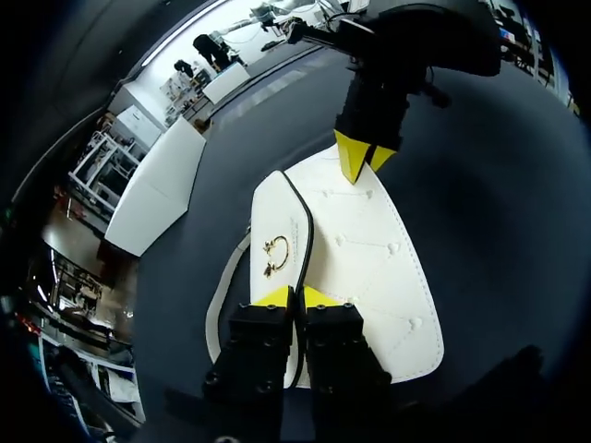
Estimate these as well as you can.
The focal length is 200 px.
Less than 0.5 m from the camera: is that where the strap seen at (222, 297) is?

Yes.

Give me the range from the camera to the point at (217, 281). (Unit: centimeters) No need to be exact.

26 cm.

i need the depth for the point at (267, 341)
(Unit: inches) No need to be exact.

3 in.

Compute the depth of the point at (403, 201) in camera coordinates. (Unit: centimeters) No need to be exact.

18 cm.

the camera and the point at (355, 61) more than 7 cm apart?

Yes.

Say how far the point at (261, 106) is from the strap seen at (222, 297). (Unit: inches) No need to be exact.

22 in.

